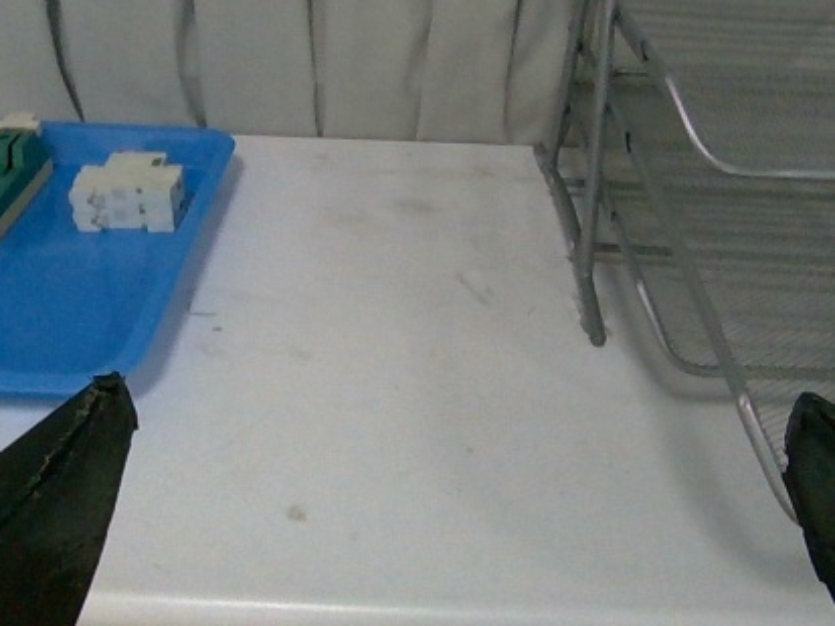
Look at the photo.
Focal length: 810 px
To bring the tool in line with the rack at x=708, y=158, nudge it right.
The fingertips would come level with the rack at x=708, y=158 after a forward move of 11 inches.
